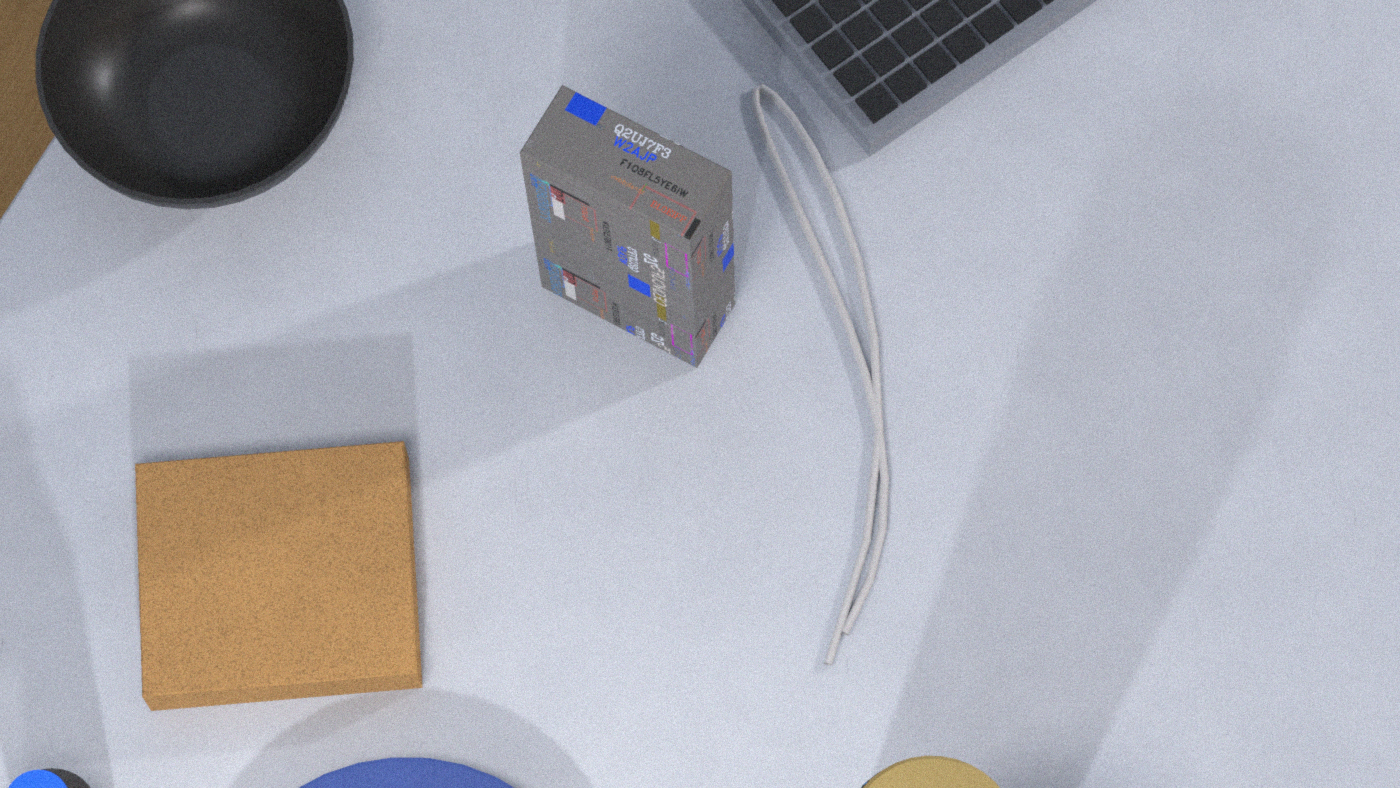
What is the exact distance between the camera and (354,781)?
1.747 metres

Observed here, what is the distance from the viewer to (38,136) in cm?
270.4

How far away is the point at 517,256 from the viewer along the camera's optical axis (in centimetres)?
186.0

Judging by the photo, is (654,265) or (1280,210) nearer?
(654,265)

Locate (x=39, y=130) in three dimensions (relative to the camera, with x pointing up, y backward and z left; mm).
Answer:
(198, -2705, 497)

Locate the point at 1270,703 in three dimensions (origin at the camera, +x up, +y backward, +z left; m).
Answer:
(-0.152, -1.771, -0.281)

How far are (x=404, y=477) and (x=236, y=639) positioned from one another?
116 millimetres

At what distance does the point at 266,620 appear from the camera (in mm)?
1766

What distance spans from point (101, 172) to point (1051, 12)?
0.500 meters

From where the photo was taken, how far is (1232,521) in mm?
1804

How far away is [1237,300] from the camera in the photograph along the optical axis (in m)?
1.844

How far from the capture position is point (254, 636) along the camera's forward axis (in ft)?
5.785

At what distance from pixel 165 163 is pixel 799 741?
0.451 m

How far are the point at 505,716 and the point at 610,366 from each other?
7.51 inches

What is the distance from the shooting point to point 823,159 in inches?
73.82

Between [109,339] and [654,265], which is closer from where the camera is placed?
[654,265]

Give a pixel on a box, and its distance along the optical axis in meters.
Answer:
[277,576], 1.774 meters

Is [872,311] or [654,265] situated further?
[872,311]
